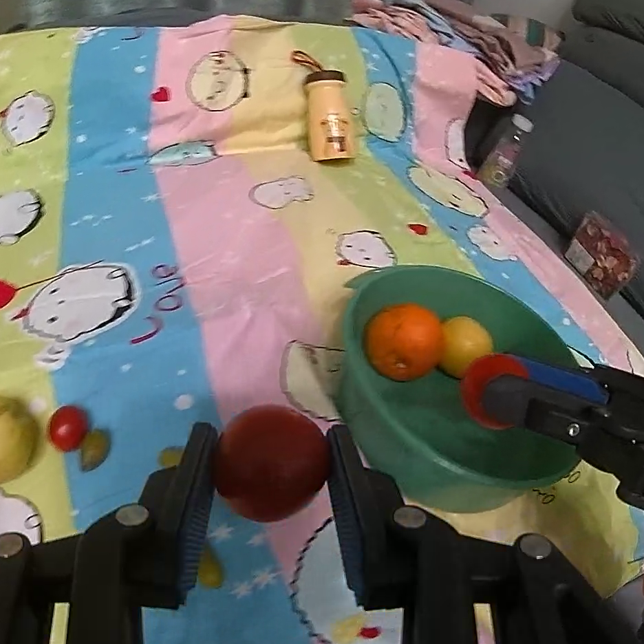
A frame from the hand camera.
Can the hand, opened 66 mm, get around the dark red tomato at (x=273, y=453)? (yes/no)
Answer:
Yes.
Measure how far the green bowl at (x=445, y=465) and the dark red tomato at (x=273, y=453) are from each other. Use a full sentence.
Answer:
The real-world distance between the green bowl at (x=445, y=465) and the dark red tomato at (x=273, y=453) is approximately 138 mm.
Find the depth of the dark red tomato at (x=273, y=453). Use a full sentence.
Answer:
The dark red tomato at (x=273, y=453) has a depth from the camera of 103 mm.
